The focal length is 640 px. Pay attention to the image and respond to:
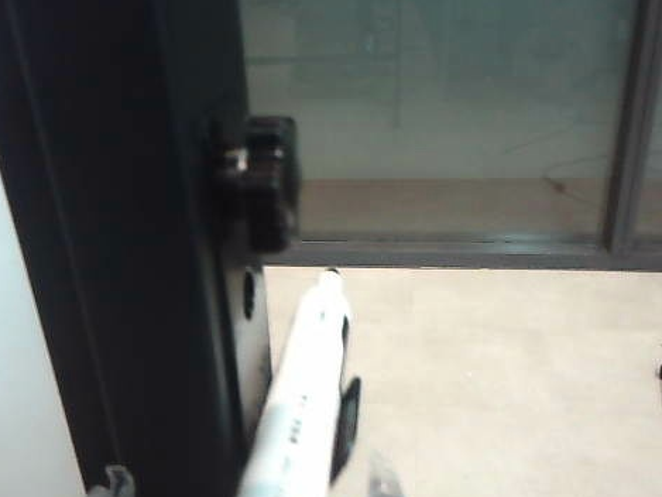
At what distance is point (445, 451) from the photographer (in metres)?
1.25

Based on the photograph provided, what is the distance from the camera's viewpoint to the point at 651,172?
1741mm

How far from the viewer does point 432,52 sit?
1645mm

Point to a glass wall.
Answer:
(443,62)

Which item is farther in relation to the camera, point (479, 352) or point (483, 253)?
point (483, 253)

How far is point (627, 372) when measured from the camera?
1461 mm

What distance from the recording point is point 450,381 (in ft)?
4.71

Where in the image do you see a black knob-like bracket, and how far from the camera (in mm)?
(260, 175), 95 mm

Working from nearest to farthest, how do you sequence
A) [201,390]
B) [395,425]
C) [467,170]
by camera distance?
[201,390]
[395,425]
[467,170]

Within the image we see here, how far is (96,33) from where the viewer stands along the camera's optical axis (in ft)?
0.25

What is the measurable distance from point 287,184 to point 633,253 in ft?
6.33

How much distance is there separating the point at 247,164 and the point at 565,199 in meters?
1.84

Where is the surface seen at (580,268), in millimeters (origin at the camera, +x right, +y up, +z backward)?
(712, -58, -1863)

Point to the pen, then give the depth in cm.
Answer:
(299, 394), 12.3 cm

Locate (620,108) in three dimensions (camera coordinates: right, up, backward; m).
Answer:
(0.741, 0.360, -1.677)

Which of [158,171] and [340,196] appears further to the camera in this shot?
[340,196]

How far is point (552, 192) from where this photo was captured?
179.7 cm

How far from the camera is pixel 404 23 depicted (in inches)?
63.62

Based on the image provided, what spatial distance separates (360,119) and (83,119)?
5.548 feet

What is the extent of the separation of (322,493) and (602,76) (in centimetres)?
174.6
